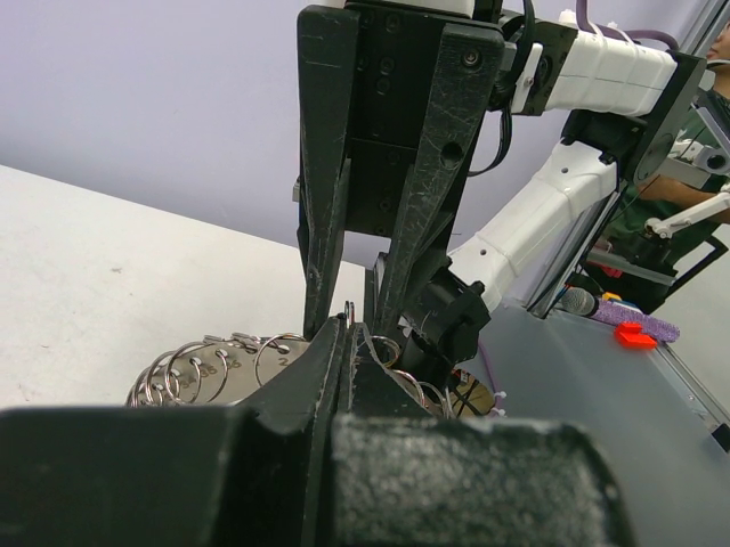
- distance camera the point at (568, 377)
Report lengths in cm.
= 66
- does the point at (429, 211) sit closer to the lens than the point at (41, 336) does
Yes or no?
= yes
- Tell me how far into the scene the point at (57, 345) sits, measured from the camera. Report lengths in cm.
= 43
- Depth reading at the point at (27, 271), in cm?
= 50
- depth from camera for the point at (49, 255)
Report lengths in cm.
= 53
